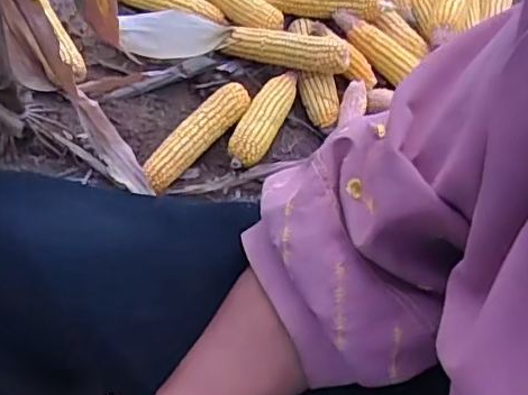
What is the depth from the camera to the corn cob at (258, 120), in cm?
96.2
